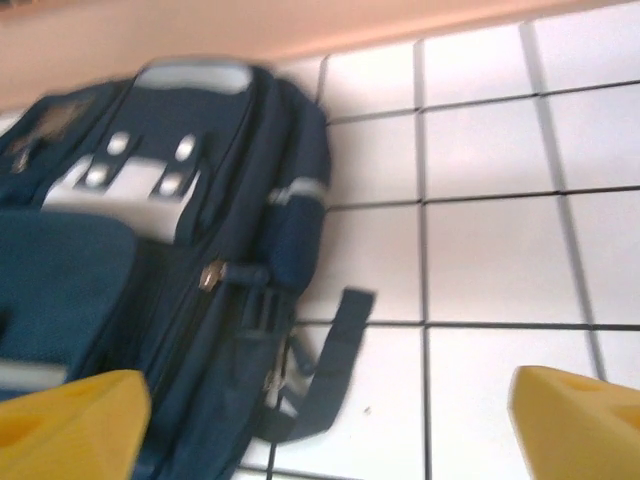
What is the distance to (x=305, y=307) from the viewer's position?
0.993 feet

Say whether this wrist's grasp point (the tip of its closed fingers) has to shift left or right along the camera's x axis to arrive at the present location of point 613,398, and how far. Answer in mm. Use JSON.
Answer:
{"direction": "right", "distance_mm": 52}

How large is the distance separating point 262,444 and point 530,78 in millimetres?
367

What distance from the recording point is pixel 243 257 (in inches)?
10.40

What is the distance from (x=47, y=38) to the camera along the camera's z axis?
1.600 feet

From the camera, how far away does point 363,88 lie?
0.40 meters

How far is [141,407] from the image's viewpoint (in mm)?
92

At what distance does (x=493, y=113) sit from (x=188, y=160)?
0.838 feet

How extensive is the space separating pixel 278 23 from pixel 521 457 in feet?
1.49

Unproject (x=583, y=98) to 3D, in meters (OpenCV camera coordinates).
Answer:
(0.215, -0.119, 0.319)

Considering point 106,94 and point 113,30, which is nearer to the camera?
point 106,94

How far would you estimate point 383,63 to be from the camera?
0.40 meters

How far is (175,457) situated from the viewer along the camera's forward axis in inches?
8.26

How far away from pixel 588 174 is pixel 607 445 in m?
0.28

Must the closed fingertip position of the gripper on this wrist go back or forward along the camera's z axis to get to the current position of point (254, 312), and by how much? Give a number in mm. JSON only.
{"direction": "forward", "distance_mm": 154}

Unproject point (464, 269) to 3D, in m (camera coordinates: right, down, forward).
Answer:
(0.104, 0.018, 0.282)

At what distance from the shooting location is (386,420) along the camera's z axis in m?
0.25

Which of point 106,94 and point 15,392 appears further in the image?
point 106,94

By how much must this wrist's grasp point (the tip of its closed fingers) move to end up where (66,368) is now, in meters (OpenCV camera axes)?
(-0.126, 0.026, 0.098)

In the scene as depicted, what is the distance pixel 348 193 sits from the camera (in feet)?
1.12

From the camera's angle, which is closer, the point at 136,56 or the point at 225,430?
the point at 225,430

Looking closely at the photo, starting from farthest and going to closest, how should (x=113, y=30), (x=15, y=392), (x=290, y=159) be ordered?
1. (x=113, y=30)
2. (x=290, y=159)
3. (x=15, y=392)

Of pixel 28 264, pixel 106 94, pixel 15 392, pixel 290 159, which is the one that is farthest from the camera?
pixel 106 94

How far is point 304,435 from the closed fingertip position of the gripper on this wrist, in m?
0.18

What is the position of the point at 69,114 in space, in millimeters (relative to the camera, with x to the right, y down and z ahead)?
(-226, -117, 353)

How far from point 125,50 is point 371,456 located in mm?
524

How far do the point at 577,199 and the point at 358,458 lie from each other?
23.5 cm
